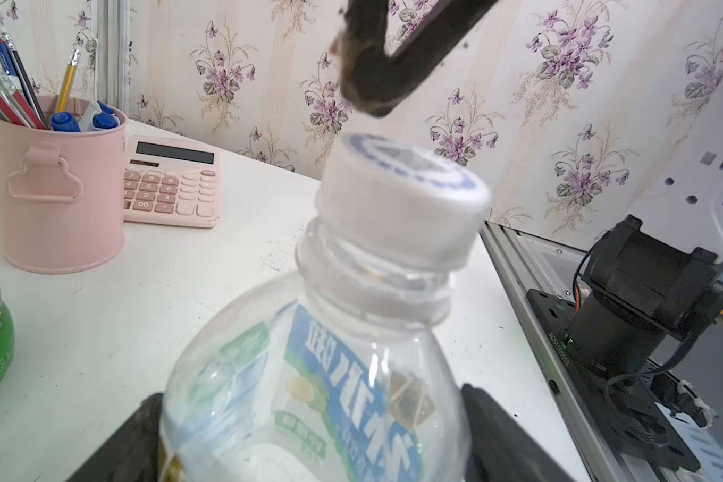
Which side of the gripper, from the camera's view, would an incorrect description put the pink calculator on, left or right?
right
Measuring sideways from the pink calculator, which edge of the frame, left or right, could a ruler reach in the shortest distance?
left
